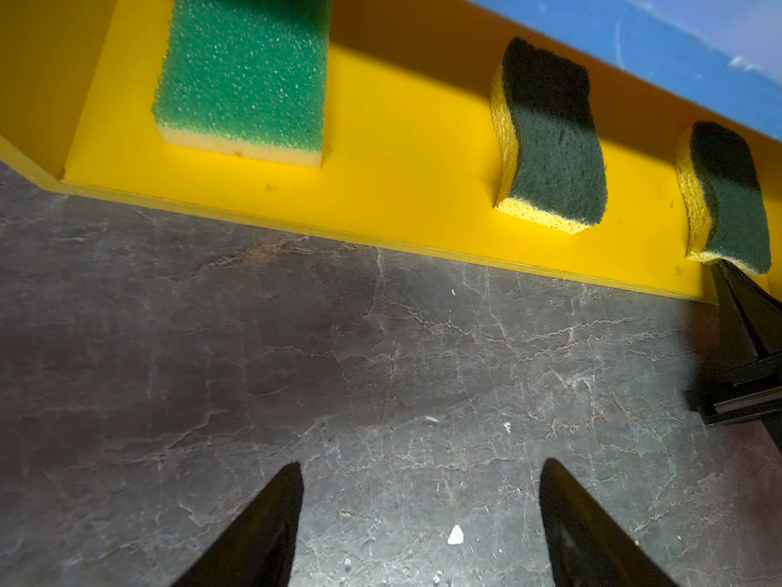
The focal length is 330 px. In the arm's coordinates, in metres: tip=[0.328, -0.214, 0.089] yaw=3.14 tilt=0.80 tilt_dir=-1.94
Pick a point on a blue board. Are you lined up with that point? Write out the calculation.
Blue board: pixel (717, 60)
Spot straight below the gripper: (367, 438)
Gap right in the image ≈ 0.046 m
Gap up in the image ≈ 0.090 m
Image right, in the arm's axes = (cos(yaw), sin(yaw)) = (cos(3.14), sin(3.14)) = (-1.000, 0.002)
Image up, in the arm's axes = (-sin(yaw), cos(yaw)) = (-0.002, -1.000)
Move = gap right · image right + gap up · image up = 0.046 · (-1.000, 0.002) + 0.090 · (-0.002, -1.000) = (-0.046, -0.090) m
Goal = tip + move = (0.328, -0.214) + (-0.046, -0.090) = (0.282, -0.304) m
Distance to move = √((-0.046)² + (-0.090)²) = 0.101 m
Lined up (within 0.02 m)? 0.101 ≥ 0.02, so no
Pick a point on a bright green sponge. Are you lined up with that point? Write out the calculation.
Bright green sponge: pixel (245, 76)
Spot straight below the gripper: (367, 438)
Gap right in the image ≈ -0.069 m
Gap up in the image ≈ 0.151 m
Image right, in the arm's axes = (cos(yaw), sin(yaw)) = (cos(3.14), sin(3.14)) = (-1.000, 0.002)
Image up, in the arm's axes = (-sin(yaw), cos(yaw)) = (-0.002, -1.000)
Move = gap right · image right + gap up · image up = -0.069 · (-1.000, 0.002) + 0.151 · (-0.002, -1.000) = (0.069, -0.151) m
Goal = tip + move = (0.328, -0.214) + (0.069, -0.151) = (0.397, -0.365) m
Distance to move = √(0.069² + (-0.151)²) = 0.166 m
Lined up (within 0.02 m)? 0.166 ≥ 0.02, so no
